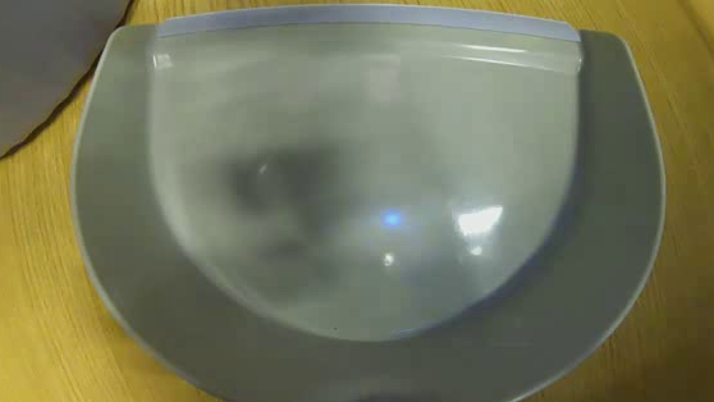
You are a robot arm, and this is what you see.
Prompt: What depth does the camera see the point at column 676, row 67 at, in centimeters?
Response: Roughly 16.4 centimeters from the viewpoint.

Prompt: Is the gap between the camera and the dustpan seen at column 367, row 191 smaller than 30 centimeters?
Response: yes

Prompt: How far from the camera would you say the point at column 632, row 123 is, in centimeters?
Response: Looks like 12.9 centimeters.

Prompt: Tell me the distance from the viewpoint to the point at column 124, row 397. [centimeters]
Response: I'd estimate 14.2 centimeters.

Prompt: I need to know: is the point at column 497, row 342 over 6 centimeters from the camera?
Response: yes

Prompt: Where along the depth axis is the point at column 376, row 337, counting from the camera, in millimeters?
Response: Approximately 134 millimeters.

